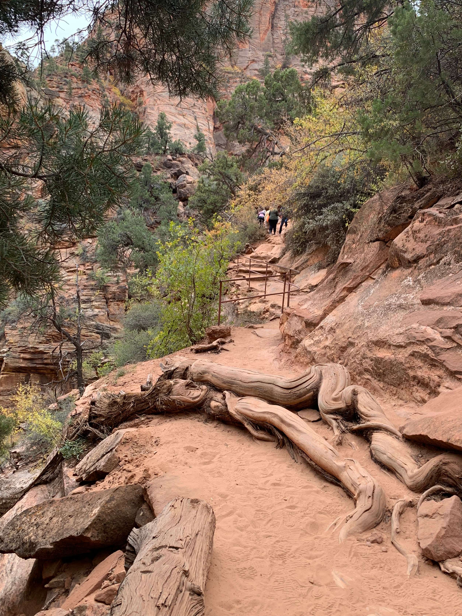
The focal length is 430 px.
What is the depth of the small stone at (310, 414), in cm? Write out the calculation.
Opposite edges: (298, 415), (320, 413)
Actual size: about 29.1 cm
Apparent size = sqrt((320 - 298)^2 + (415 - 413)^2) = 22 px
Depth = focal length * actual size / apparent size = 430 * 29.1 / 22 = 568.8 cm
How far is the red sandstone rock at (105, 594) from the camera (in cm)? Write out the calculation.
Opposite edges: (115, 583), (108, 604)
Actual size: about 17.0 cm
Apparent size = sqrt((115 - 108)^2 + (604 - 583)^2) = 22 px
Depth = focal length * actual size / apparent size = 430 * 17.0 / 22 = 332.3 cm
